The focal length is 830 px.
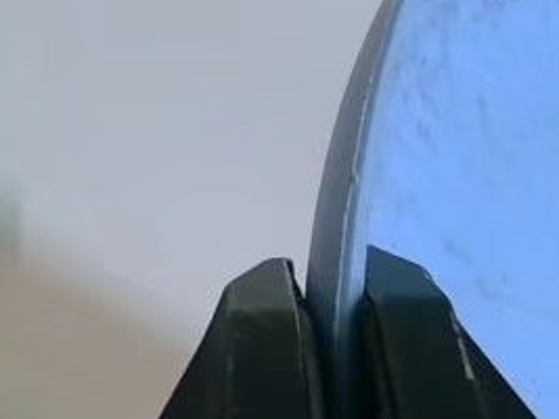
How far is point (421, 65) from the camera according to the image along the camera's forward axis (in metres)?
0.128

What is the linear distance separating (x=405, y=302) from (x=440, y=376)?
10 millimetres

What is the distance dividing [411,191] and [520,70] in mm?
39

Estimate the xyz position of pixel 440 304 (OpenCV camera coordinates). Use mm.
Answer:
(15, 9, 80)

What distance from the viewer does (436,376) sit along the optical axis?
0.070 metres

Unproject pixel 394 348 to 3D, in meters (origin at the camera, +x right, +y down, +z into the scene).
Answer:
(0.010, 0.012, 0.072)

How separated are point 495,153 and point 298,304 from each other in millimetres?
72

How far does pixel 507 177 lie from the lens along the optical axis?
5.60 inches

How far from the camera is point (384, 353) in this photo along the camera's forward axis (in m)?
0.072

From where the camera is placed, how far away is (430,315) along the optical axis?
0.078 metres

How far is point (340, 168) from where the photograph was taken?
0.089m

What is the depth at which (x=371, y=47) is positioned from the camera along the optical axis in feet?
0.324

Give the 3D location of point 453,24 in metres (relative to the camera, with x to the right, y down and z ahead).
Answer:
(0.028, -0.030, 0.135)

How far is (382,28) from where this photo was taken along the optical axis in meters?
0.098

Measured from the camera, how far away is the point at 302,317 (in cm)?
7.8
